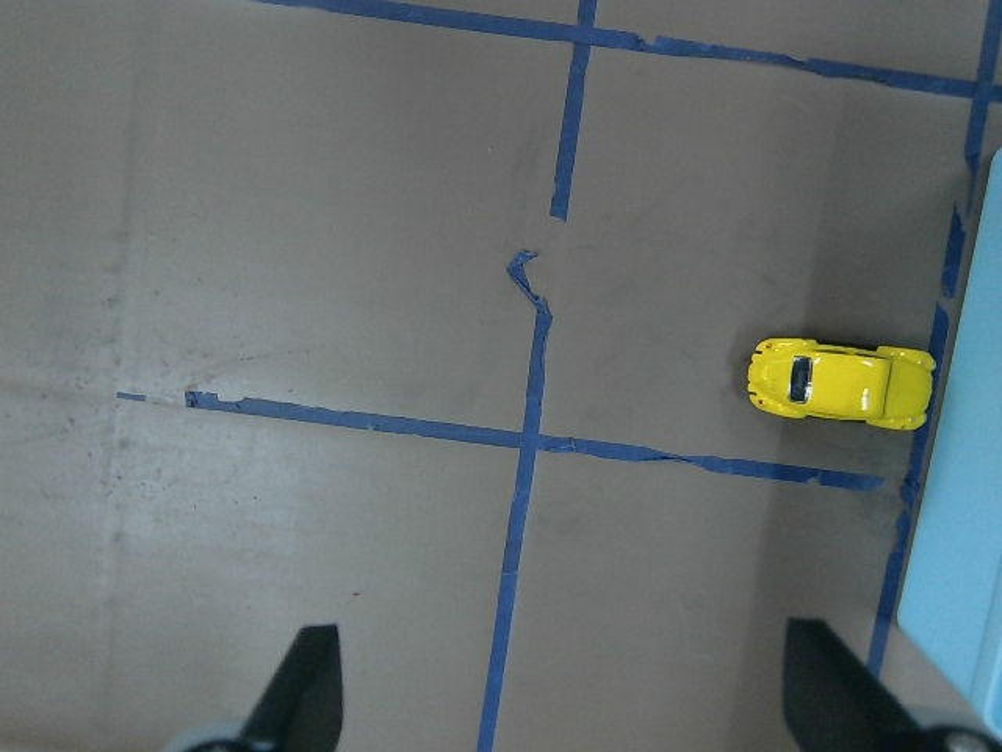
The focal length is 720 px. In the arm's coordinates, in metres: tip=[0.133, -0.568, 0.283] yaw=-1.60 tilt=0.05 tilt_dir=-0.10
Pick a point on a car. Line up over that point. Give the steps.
Car: pixel (843, 383)
Going straight down, the gripper lands at: (524, 450)
Offset right in the picture ≈ 0.177 m
Offset up in the picture ≈ 0.041 m
Picture right, in the arm's axes = (cos(yaw), sin(yaw)) = (cos(-1.60), sin(-1.60)) = (-0.029, -1.000)
Picture up, in the arm's axes = (-sin(yaw), cos(yaw)) = (1.000, -0.029)
Move = offset right × picture right + offset up × picture up = 0.177 × (-0.029, -1.000) + 0.041 × (1.000, -0.029) = (0.036, -0.178) m
Target = tip + move = (0.133, -0.568) + (0.036, -0.178) = (0.169, -0.746) m
Distance to move = √(0.036² + (-0.178)²) = 0.182 m
Lined up before the move (within 0.02 m)? 0.182 ≥ 0.02, so no
